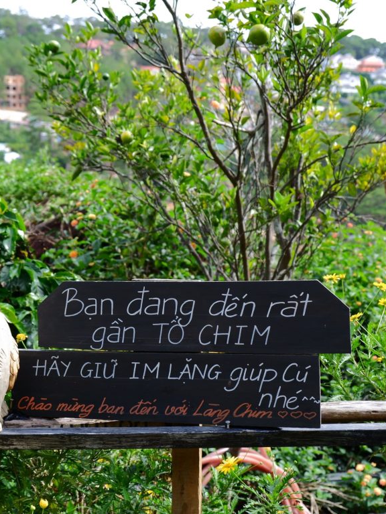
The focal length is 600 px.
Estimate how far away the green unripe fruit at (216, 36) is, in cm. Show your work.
Edges: (217, 25), (217, 47)
Physical size ≈ 7.7 cm
Apparent size = 47 − 25 = 22 px
Distance = focal length × physical size ÷ apparent size = 600 × 7.7 ÷ 22 = 210.0 cm
